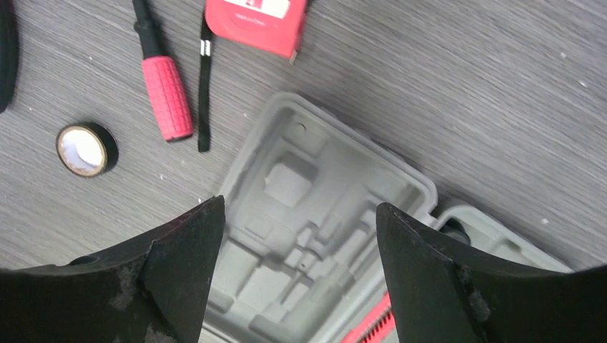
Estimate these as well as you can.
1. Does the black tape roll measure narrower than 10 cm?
Yes.
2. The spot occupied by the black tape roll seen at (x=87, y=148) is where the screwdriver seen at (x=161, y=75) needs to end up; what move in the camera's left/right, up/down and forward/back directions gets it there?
7.3 cm left, 4.4 cm down and 3.5 cm forward.
